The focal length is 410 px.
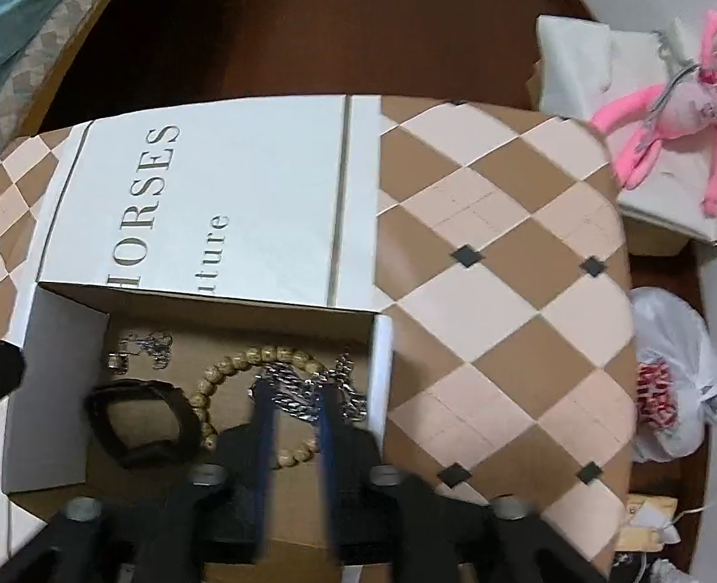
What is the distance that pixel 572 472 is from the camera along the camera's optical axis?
191 mm

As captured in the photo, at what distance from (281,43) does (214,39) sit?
0.201 metres

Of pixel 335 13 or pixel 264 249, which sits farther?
pixel 335 13

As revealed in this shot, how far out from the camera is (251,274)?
23.2 cm

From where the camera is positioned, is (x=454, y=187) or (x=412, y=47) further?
(x=412, y=47)

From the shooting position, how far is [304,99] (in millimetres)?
267

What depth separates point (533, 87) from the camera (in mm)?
673

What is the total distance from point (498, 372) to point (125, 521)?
0.191m

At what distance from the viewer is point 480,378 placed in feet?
0.688

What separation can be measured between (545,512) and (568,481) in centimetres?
2.1

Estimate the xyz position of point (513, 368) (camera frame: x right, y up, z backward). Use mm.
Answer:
(86, -41, -210)

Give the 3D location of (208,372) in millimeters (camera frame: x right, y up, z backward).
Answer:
(-80, -45, -208)

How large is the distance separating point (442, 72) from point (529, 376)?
828mm

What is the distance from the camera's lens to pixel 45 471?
16.2 centimetres

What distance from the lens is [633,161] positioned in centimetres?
50.4

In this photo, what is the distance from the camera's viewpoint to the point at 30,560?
4.2 centimetres

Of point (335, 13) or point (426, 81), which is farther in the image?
point (335, 13)
